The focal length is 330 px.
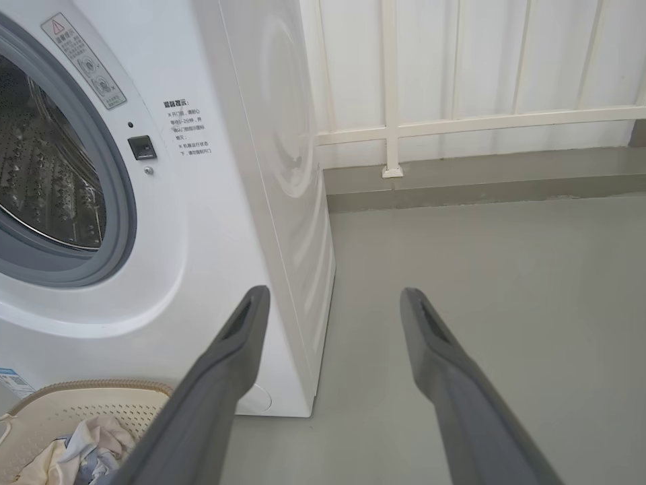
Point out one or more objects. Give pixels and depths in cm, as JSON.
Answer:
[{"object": "white railing", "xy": [499, 117], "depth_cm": 95.0}]

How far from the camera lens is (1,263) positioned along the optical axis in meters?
0.426

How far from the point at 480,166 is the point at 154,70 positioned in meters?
1.031

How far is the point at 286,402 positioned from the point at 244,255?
26.9cm

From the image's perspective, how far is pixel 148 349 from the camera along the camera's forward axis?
17.91 inches

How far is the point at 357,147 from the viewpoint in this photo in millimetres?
1099

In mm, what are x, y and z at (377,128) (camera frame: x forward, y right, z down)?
(998, 167, -344)

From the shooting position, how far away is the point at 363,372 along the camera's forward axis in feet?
1.906

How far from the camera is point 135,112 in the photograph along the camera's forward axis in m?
0.292

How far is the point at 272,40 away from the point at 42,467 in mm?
637

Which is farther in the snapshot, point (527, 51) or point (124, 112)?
point (527, 51)

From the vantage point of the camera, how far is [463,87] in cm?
94.1

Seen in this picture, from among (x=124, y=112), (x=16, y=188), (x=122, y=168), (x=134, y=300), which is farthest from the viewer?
(x=16, y=188)

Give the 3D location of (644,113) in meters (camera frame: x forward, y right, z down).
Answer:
(0.904, 0.929, -0.372)

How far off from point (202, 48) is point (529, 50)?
0.981m

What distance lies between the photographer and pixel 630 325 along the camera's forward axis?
0.565 m

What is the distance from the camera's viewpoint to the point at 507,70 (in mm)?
905

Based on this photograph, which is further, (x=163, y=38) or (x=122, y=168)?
(x=122, y=168)
